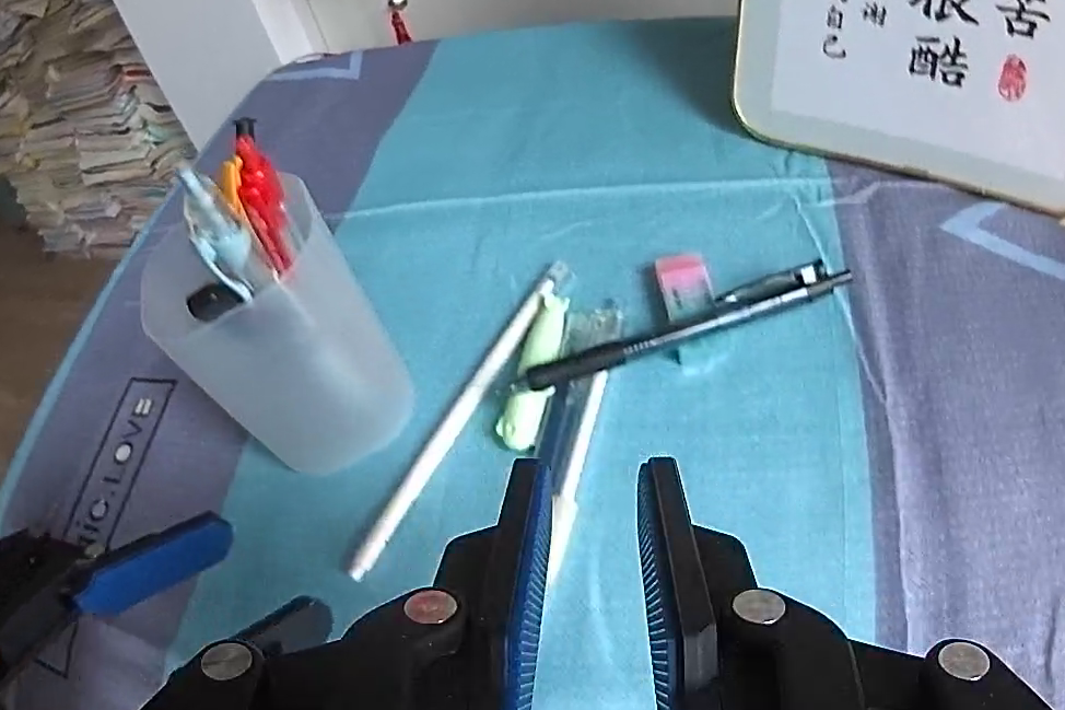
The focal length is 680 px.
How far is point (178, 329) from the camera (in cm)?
18.4
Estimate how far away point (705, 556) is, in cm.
9.2
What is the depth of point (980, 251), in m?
0.261
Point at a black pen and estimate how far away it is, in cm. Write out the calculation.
Location: (812, 279)
Endpoints: (525, 387), (836, 272)
Size in pixels = √((836 − 525)² + (387 − 272)²) = 332 px
Actual size ≈ 12.5 cm
Depth = focal length × actual size / size in pixels = 680 × 12.5 / 332 = 25.6 cm
